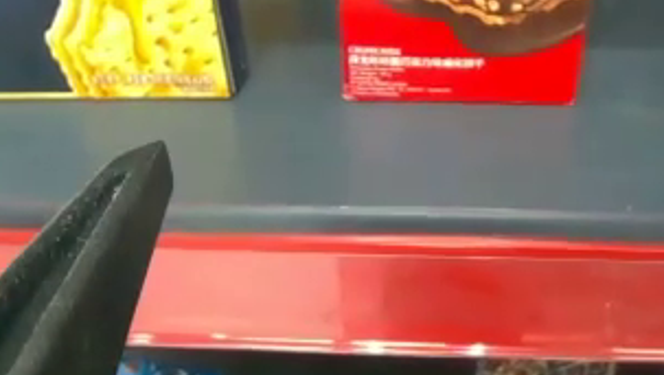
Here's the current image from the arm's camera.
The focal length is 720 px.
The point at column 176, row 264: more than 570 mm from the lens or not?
No

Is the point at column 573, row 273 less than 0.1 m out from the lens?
No

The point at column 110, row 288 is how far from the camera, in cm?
10.2 cm

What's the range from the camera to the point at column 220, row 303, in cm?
25.2 cm

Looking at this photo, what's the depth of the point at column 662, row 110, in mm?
292 mm

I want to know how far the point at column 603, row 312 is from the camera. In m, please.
0.232 m

